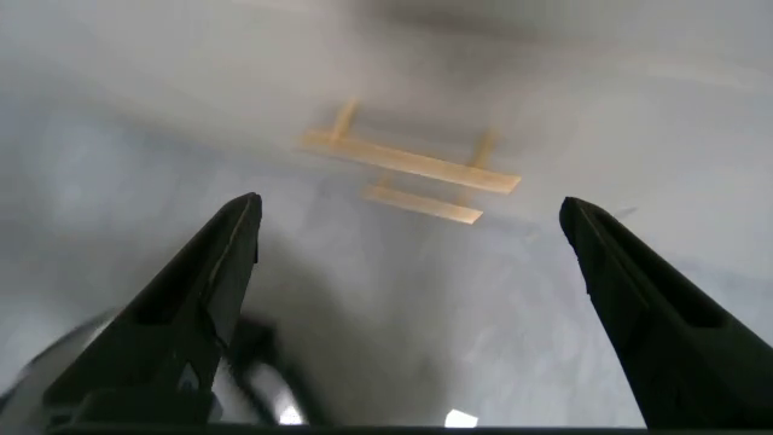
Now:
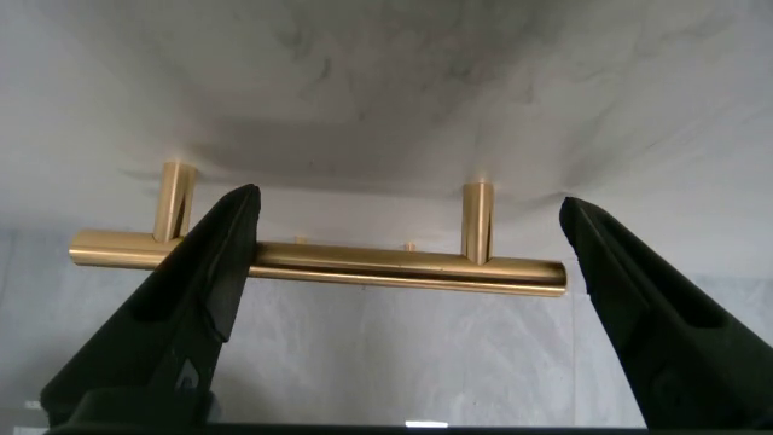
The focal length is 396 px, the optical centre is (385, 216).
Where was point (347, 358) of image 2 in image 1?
[401, 280]
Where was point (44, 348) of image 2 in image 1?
[195, 230]
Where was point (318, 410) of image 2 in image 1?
[373, 314]
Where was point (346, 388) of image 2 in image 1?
[396, 303]
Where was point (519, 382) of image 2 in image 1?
[535, 329]
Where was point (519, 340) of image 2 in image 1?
[542, 295]
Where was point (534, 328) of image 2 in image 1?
[556, 288]
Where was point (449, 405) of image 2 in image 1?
[474, 333]
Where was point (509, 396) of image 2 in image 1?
[524, 338]
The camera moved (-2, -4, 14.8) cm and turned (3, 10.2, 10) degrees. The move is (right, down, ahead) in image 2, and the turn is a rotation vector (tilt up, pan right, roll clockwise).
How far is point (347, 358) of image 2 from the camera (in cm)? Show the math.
In image 1: (401, 280)
Lens distortion: small
With the camera's turn undone = (401, 280) rotated by (-3, -10.2, -10) degrees = (343, 304)
Parallax in y = 304 - 358 = -54 px
Pixels from centre = 304 - 216 = 88 px
Depth = (focal length × move down - pixels from centre × move ahead) / parallax = (396 × (-4) - 88 × 14.8) / (-54) = (-1584 - 1302.4) / (-54) = -2886.4 / (-54) = 53.5 cm
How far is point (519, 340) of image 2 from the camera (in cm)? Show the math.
In image 1: (542, 295)
Lens distortion: small
With the camera's turn undone = (542, 295) rotated by (-3, -10.2, -10) degrees = (479, 290)
Parallax in y = 290 - 340 = -50 px
Pixels from centre = 290 - 216 = 74 px
Depth = (focal length × move down - pixels from centre × move ahead) / parallax = (396 × (-4) - 74 × 14.8) / (-50) = (-1584 - 1095.2) / (-50) = -2679.2 / (-50) = 53.6 cm
